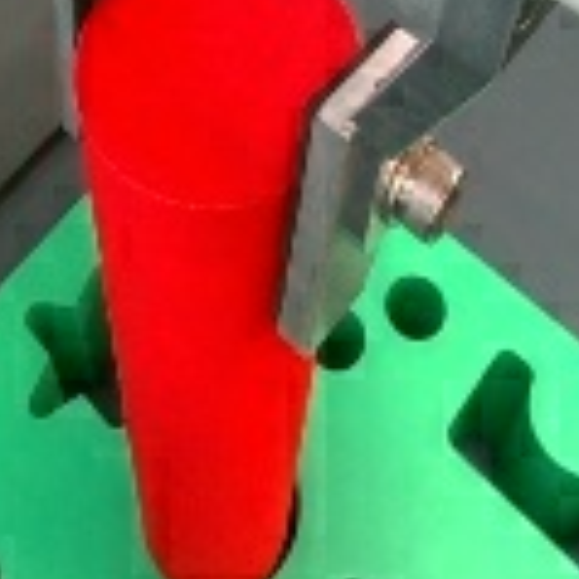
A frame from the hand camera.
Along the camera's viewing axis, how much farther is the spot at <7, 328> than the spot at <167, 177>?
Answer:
6 inches
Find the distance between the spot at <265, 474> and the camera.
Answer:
8 inches
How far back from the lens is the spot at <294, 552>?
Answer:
10 inches
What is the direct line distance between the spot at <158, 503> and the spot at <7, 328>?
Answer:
4 inches
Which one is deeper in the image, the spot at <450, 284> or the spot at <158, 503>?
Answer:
the spot at <450, 284>
